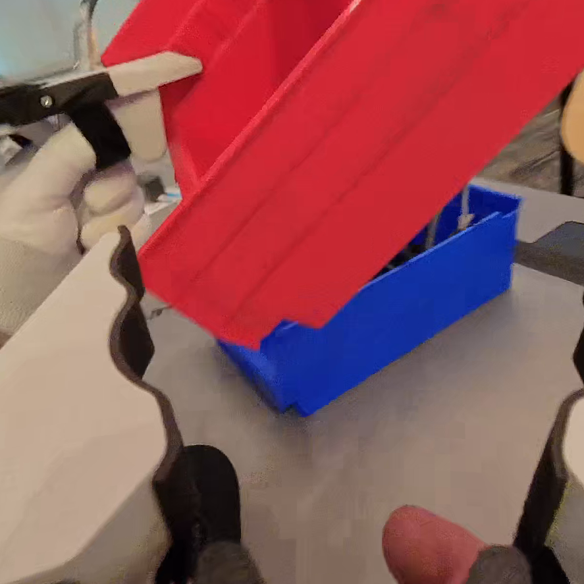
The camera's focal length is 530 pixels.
Tell me how much more distant pixel (263, 407) is than pixel (353, 79). Report lengths in centimetres. Answer in a sentence.
Along the viewing axis, pixel (263, 407) lies beyond pixel (353, 79) by 32.5 cm.

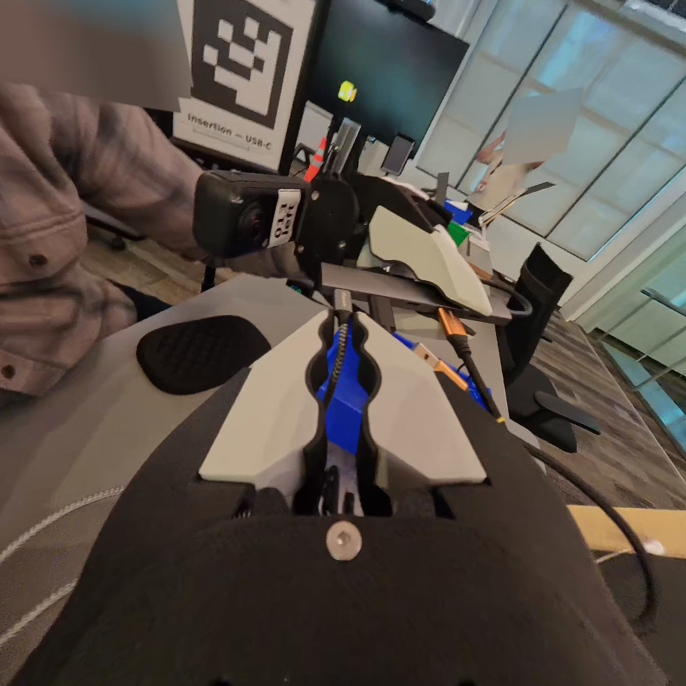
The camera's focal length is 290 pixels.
Tell me how much more distant pixel (667, 80) is than pixel (266, 177). Report lengths in centimetres. Answer in a sentence.
Along the viewing axis, pixel (667, 80) lies beyond pixel (266, 177) by 305.3 cm.

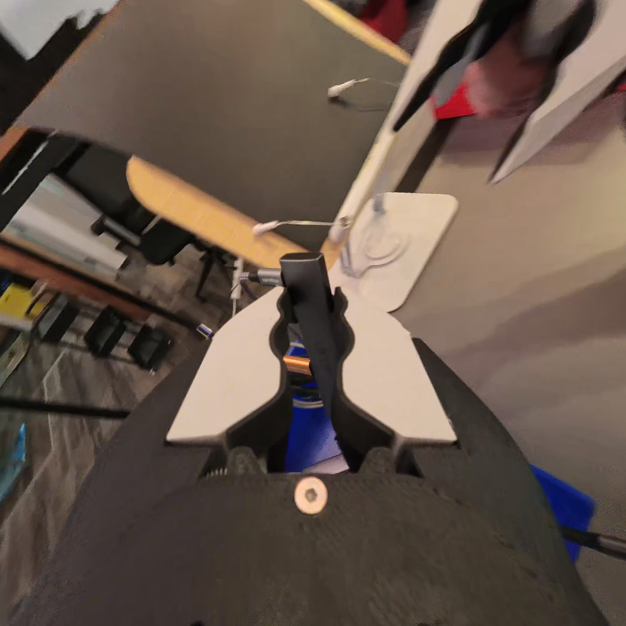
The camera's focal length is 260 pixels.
Tell me how much more distant pixel (80, 444) is than pixel (531, 96). Report lengths in centimetres. Answer in a sentence.
Along the viewing axis, pixel (80, 444) lies beyond pixel (531, 96) by 193.6 cm.

